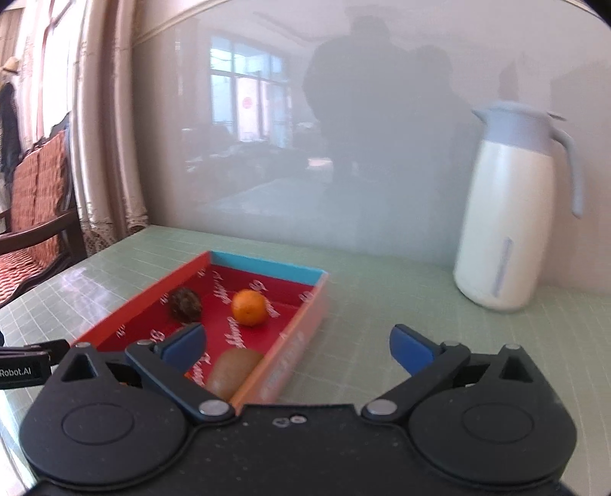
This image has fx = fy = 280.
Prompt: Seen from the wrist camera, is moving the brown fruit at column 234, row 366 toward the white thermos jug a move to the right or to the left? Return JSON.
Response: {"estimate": "right"}

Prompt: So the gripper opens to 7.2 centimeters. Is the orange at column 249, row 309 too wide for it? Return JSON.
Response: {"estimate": false}

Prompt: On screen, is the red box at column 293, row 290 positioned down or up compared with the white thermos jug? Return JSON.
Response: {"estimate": "down"}

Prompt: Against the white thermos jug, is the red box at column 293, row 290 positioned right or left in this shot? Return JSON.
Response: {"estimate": "left"}

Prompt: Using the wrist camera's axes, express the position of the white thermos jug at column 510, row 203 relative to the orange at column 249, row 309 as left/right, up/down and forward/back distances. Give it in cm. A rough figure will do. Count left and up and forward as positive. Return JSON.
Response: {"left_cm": -29, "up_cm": 11, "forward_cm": -4}

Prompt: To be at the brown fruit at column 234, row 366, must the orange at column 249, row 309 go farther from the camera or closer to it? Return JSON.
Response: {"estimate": "closer"}

